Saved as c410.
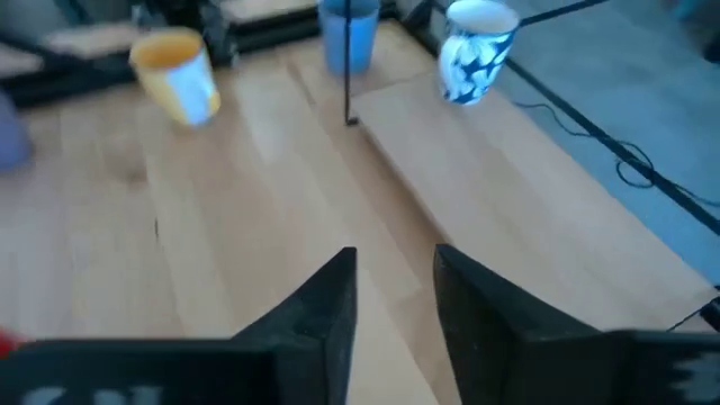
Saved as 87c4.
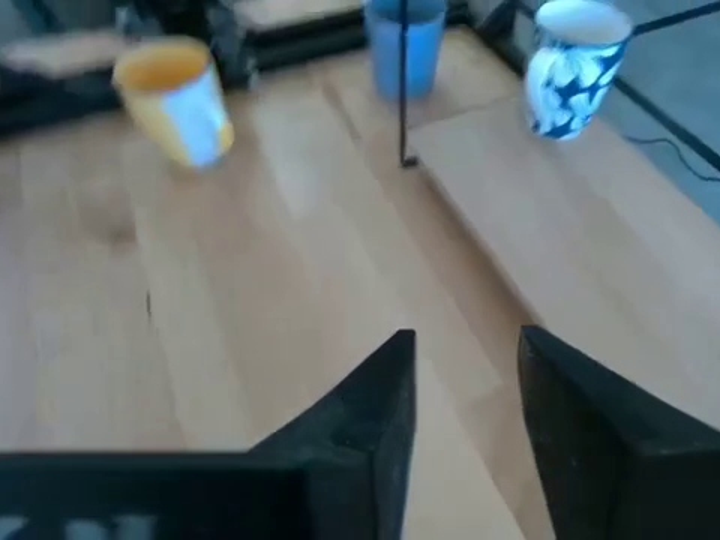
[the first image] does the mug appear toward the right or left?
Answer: left
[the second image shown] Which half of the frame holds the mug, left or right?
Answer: left
